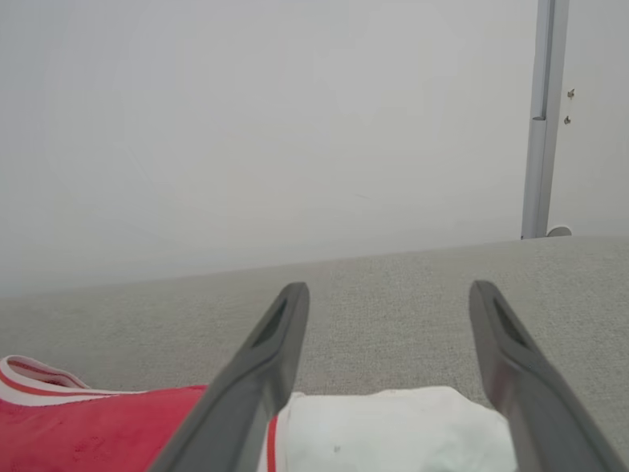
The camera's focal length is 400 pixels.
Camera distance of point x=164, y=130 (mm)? 566
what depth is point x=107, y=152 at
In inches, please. 23.1
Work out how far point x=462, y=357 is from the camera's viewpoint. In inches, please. 11.0
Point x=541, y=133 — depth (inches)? 22.2
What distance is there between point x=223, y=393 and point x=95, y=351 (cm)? 34.6
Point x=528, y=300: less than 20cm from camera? no
